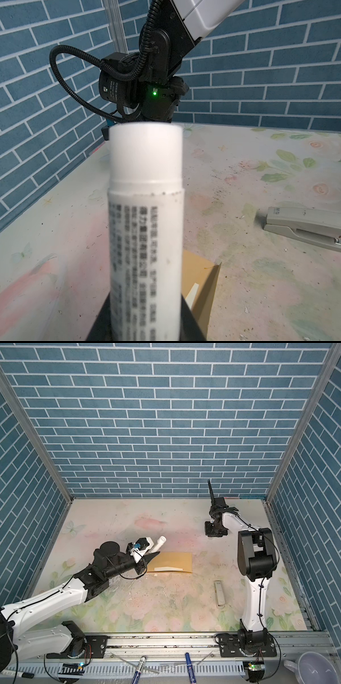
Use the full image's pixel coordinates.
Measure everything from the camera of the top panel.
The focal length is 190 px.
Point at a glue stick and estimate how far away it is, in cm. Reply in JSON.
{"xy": [146, 220], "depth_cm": 5.2}
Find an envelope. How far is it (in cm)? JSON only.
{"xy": [204, 283], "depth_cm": 28.9}
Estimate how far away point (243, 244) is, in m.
0.320
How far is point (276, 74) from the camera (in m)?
0.513
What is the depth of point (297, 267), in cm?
28.0
